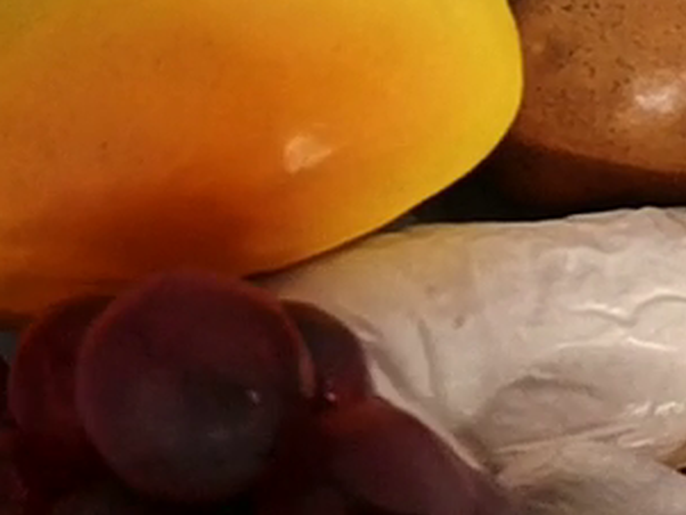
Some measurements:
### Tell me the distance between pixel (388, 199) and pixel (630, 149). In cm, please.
From pixel (388, 199) to pixel (630, 149) it is 4.9 cm.

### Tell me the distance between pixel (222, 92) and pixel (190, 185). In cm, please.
From pixel (222, 92) to pixel (190, 185) it is 1.3 cm.

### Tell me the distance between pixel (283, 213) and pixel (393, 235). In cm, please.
From pixel (283, 213) to pixel (393, 235) it is 2.0 cm.

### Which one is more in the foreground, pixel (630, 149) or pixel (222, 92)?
For pixel (630, 149) versus pixel (222, 92), closer to the camera is pixel (222, 92).

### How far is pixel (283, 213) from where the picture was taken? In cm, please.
Relative to the camera, pixel (283, 213) sits at a depth of 10.2 cm.

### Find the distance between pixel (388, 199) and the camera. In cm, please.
Relative to the camera, pixel (388, 199) sits at a depth of 10.8 cm.

